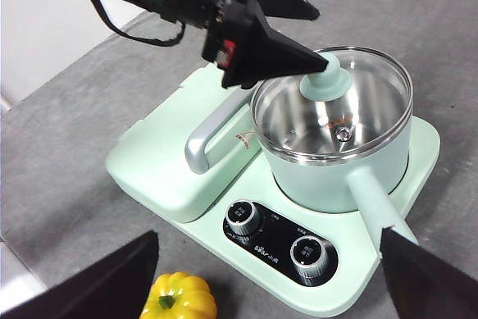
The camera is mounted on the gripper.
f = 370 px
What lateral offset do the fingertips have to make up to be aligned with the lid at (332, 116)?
2.4 inches right
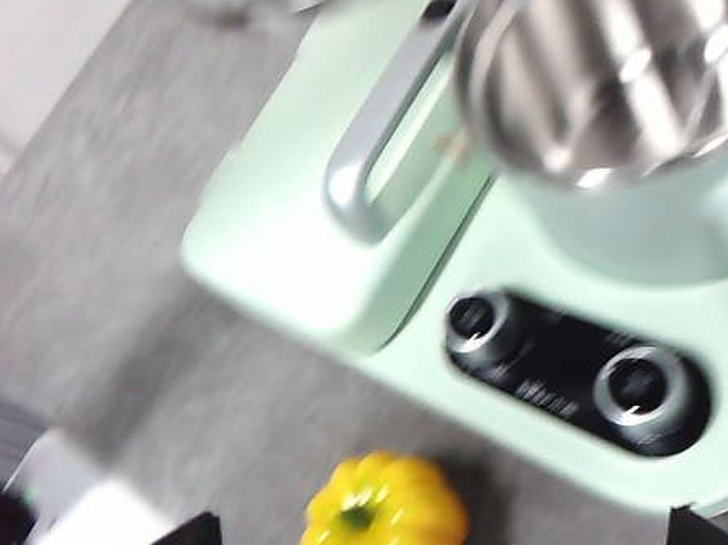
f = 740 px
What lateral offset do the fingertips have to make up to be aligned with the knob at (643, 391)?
3.1 inches right
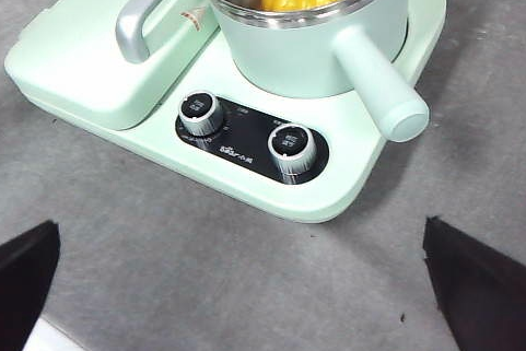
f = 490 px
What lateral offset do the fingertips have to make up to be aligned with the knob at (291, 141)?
1.4 inches right
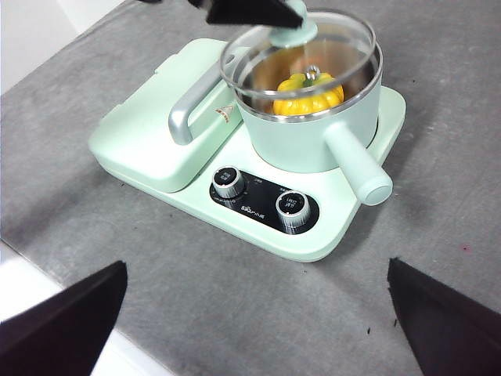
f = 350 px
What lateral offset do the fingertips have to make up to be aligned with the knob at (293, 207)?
1.4 inches right
